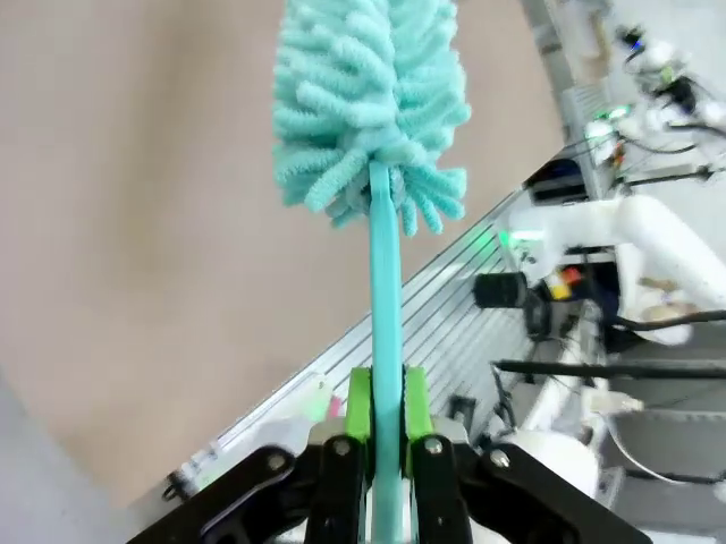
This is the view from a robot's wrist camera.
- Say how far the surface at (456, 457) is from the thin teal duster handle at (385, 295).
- 0.056 m
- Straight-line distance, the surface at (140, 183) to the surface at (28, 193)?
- 0.096 m
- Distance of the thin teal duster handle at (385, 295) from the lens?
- 0.132 m
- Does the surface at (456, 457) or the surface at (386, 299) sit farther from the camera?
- the surface at (386, 299)
